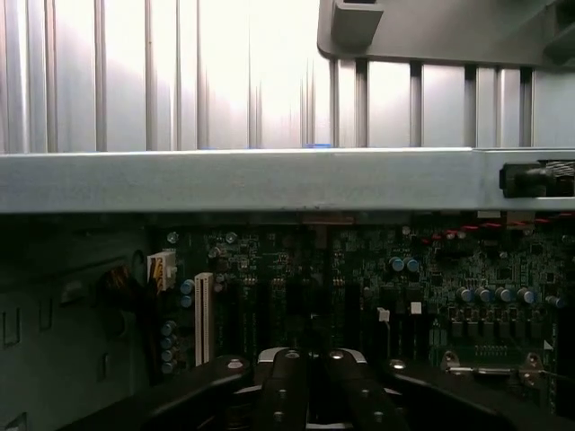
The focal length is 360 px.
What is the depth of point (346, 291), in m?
0.241
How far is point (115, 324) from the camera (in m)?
0.205
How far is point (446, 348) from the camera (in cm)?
24.1
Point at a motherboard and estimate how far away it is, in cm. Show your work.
Pixel: (464, 292)
Edge pixels: (162, 307), (560, 312)
Apparent size = sqrt((560 - 162)**2 + (312 - 307)**2) = 398 px
Actual size ~ 27.4 cm
Distance = focal length * actual size / apparent size = 360 * 27.4 / 398 = 24.8 cm
